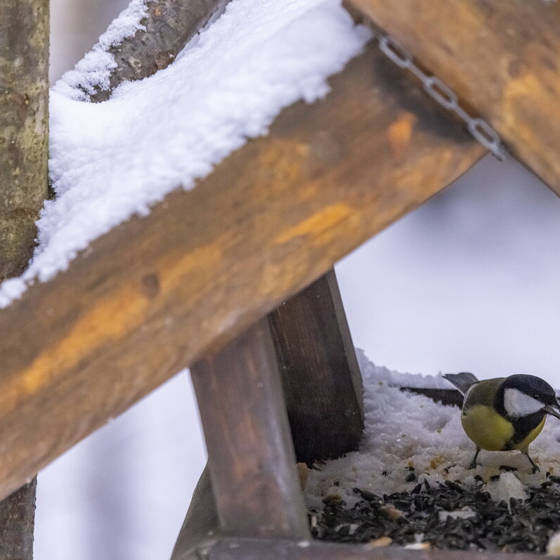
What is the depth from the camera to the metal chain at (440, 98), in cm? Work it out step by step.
Edge pixels: (378, 34), (507, 155)
True size across the line of sight ≈ 9.1 cm
Size in the image = √((507 - 378)² + (155 - 34)²) = 177 px
Focal length ≈ 9130 px
Distance = focal length · true size / size in the image = 9130 · 9.1 / 177 = 469.4 cm
